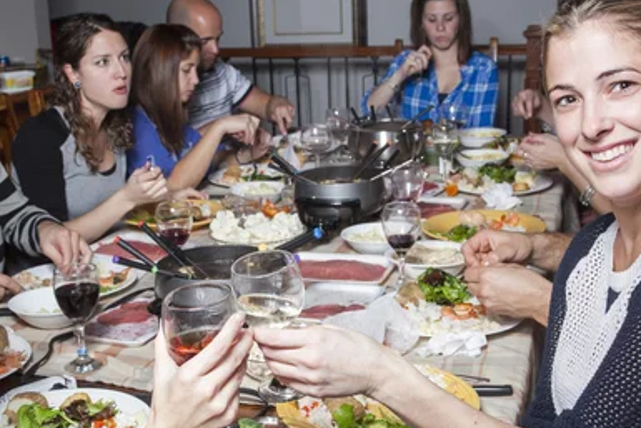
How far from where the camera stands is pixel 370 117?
3.84 m

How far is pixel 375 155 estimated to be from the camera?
2.62 metres

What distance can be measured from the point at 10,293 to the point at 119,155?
46.7 inches

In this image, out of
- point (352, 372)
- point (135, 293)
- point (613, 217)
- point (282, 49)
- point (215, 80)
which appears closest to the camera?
point (352, 372)

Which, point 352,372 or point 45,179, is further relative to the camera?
point 45,179

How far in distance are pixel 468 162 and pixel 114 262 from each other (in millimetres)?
1657

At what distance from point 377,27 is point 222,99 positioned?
6.42 feet

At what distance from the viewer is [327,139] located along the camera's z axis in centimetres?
336

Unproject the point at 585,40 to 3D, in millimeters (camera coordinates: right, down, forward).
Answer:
(367, -240, 1238)

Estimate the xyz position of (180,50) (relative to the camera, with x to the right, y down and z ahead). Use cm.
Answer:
(-54, -63, 332)

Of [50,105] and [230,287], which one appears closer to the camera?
[230,287]

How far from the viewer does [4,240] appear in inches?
99.5

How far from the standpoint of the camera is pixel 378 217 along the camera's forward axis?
2.59 metres

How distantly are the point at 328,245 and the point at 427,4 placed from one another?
2.50 metres

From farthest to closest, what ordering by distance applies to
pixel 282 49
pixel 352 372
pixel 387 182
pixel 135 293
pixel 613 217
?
1. pixel 282 49
2. pixel 387 182
3. pixel 135 293
4. pixel 613 217
5. pixel 352 372

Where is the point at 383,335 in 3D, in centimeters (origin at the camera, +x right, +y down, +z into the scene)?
(12, 23, 162)

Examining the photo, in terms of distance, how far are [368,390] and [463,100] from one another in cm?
364

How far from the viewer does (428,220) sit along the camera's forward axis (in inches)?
95.9

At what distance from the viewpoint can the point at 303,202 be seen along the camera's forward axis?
2332 millimetres

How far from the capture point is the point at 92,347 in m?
1.69

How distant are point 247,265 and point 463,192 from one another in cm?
177

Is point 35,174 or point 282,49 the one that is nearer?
point 35,174

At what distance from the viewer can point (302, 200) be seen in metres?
2.34
